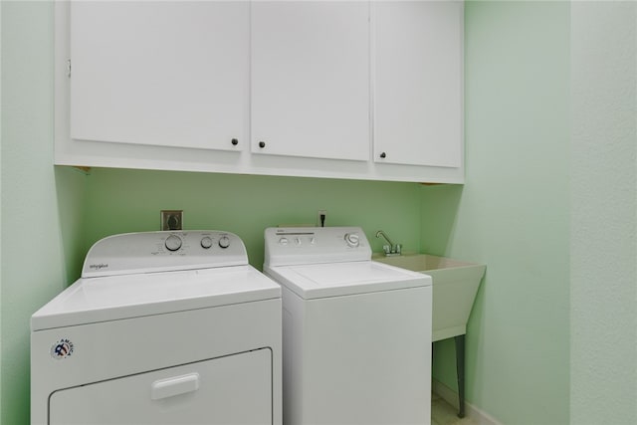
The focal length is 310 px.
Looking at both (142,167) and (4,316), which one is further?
(142,167)

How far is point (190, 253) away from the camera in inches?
55.7

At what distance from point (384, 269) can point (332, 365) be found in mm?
561

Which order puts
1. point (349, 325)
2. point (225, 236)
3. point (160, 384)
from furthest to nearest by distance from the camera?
1. point (225, 236)
2. point (349, 325)
3. point (160, 384)

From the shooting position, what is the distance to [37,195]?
962mm

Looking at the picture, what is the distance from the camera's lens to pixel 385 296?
1.22 metres

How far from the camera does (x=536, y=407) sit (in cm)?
153

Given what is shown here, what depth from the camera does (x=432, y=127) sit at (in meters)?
1.79

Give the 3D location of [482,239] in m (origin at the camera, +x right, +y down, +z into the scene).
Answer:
(0.98, 0.16, 1.82)

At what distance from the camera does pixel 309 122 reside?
1.48 meters

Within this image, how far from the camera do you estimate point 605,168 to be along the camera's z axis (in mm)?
719

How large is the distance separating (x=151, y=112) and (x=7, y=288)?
28.8 inches

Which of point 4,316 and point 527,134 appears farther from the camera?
point 527,134

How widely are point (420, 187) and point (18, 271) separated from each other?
2.20 metres

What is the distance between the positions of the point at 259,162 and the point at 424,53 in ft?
3.88

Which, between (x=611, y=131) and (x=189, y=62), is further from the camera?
(x=189, y=62)

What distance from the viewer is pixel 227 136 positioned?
132cm

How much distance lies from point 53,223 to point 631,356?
5.54ft

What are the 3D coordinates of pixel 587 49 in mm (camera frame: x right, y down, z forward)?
(667, -404, 758)

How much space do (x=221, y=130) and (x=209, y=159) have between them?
0.13 m

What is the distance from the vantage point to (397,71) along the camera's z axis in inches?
66.3

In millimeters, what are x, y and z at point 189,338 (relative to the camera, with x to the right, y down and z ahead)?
(-390, 383, 927)

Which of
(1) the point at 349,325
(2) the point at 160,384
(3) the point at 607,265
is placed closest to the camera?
(3) the point at 607,265
